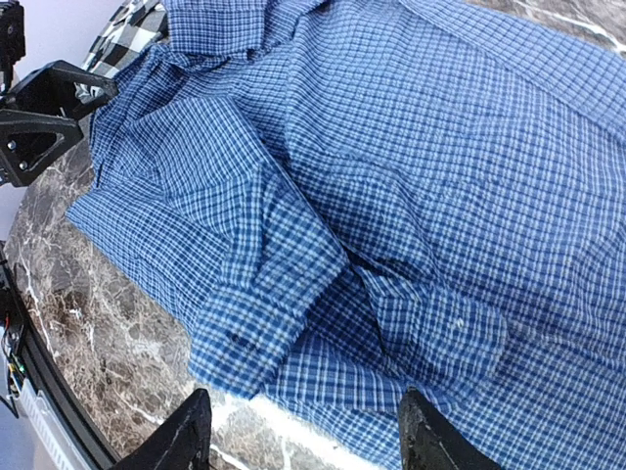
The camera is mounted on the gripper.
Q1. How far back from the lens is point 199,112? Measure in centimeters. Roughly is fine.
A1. Roughly 27 cm

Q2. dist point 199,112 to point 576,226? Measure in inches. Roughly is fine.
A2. Roughly 12 in

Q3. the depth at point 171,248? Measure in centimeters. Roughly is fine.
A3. Roughly 25 cm

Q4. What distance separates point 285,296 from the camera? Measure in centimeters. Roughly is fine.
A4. Roughly 16 cm

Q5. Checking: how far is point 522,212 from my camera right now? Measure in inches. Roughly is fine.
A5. Roughly 7 in

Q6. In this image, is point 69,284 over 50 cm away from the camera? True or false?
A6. False

